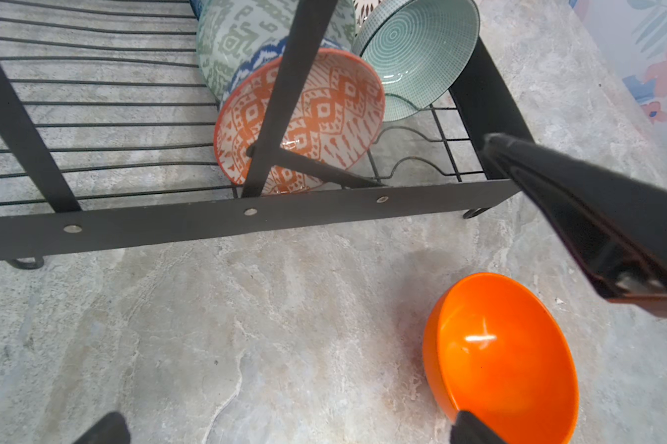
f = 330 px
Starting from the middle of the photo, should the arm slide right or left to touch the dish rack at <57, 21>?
left
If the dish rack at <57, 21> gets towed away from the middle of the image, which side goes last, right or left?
right
